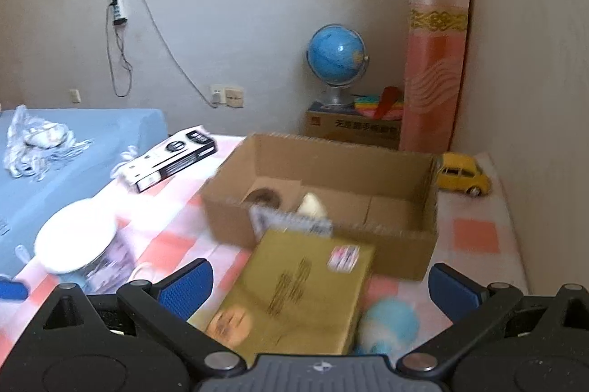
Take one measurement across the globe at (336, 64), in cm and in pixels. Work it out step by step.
Real span ≈ 19.0 cm
Edges: (313, 73), (367, 54)
Apparent span = √((367 − 313)² + (73 − 54)²) = 57 px
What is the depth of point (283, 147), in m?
0.41
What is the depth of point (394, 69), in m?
1.21
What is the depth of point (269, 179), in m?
0.44
